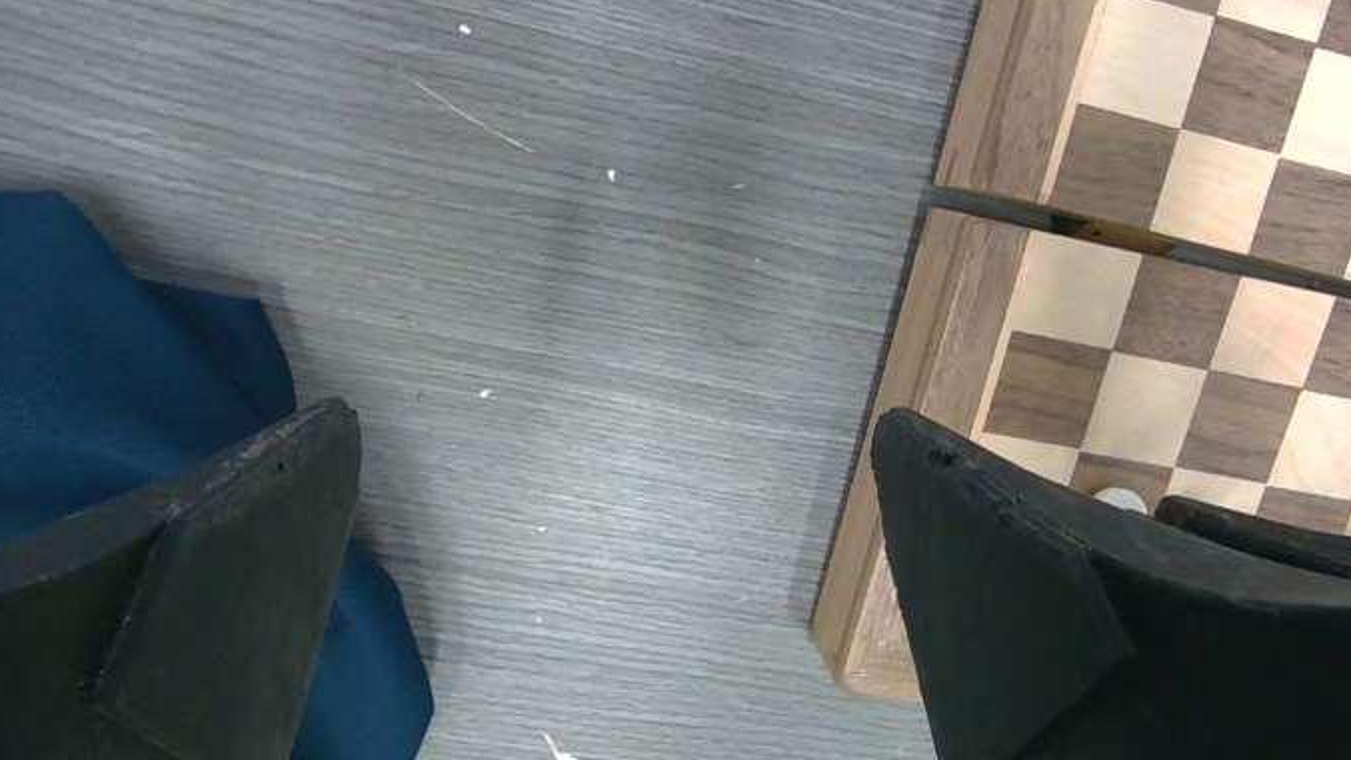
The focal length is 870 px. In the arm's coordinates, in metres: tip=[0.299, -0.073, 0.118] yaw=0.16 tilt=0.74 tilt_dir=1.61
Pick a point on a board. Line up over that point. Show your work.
Board: pixel (1160, 377)
Where the gripper would land: (579, 331)
Offset right in the picture: about 0.160 m
Offset up in the picture: about -0.011 m
Picture right, in the arm's axes = (cos(yaw), sin(yaw)) = (cos(0.16), sin(0.16)) = (0.987, 0.159)
Picture up, in the arm's axes = (-sin(yaw), cos(yaw)) = (-0.159, 0.987)
Move = offset right * picture right + offset up * picture up = 0.160 * (0.987, 0.159) + (-0.011) * (-0.159, 0.987) = (0.160, 0.015) m
New position = tip + move = (0.299, -0.073) + (0.160, 0.015) = (0.459, -0.058) m
Distance to move = sqrt(0.160^2 + 0.015^2) = 0.161 m
Lined up already (within 0.02 m)? 0.161 >= 0.02, so no
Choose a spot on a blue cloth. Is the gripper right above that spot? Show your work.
Blue cloth: pixel (12, 383)
Where the gripper would land: (579, 331)
Offset right in the picture: about -0.125 m
Offset up in the picture: about -0.001 m
Picture right, in the arm's axes = (cos(yaw), sin(yaw)) = (cos(0.16), sin(0.16)) = (0.987, 0.159)
Picture up, in the arm's axes = (-sin(yaw), cos(yaw)) = (-0.159, 0.987)
Move = offset right * picture right + offset up * picture up = -0.125 * (0.987, 0.159) + (-0.001) * (-0.159, 0.987) = (-0.123, -0.021) m
New position = tip + move = (0.299, -0.073) + (-0.123, -0.021) = (0.176, -0.094) m
Distance to move = sqrt((-0.123)^2 + (-0.021)^2) = 0.125 m
Lined up (within 0.02 m)? 0.125 >= 0.02, so no
